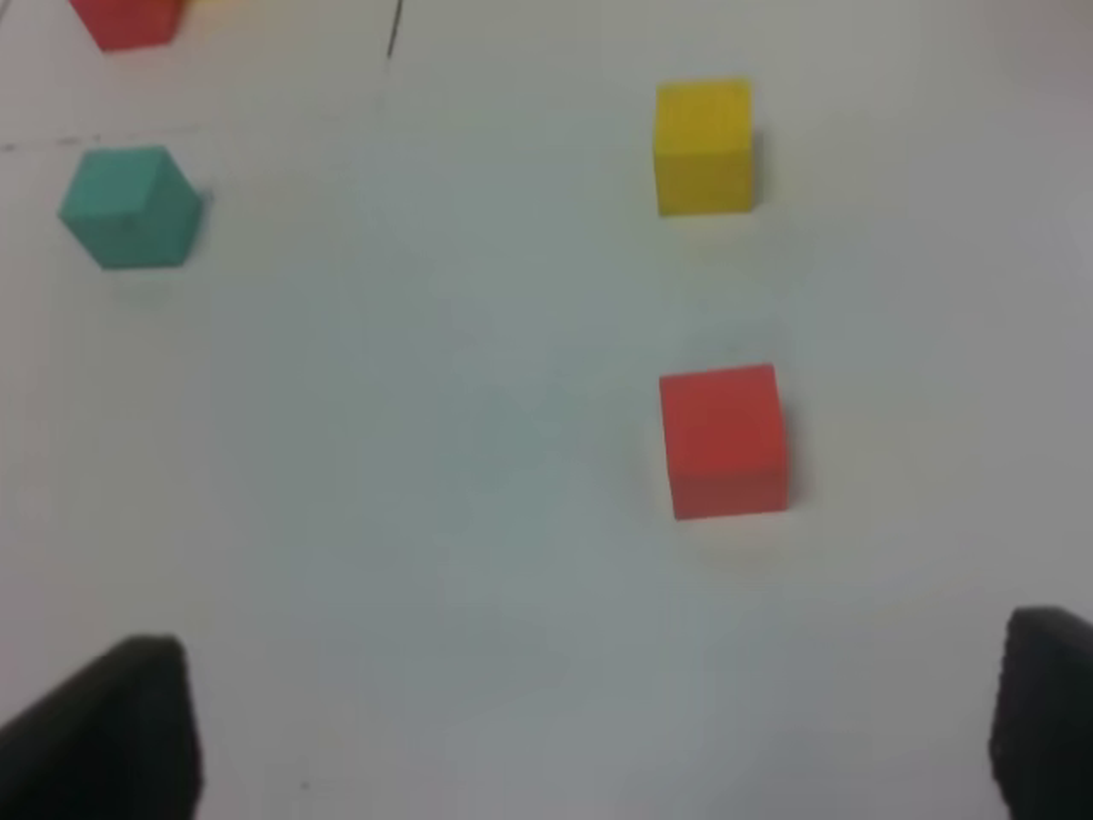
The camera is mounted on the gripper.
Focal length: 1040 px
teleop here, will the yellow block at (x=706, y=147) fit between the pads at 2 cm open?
No.
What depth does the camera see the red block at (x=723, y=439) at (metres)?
The red block at (x=723, y=439) sits 0.352 m from the camera.
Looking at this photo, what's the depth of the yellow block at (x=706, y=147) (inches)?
The yellow block at (x=706, y=147) is at a depth of 16.6 in.
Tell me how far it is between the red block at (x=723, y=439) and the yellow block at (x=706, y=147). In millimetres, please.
The real-world distance between the red block at (x=723, y=439) and the yellow block at (x=706, y=147) is approximately 136 mm.
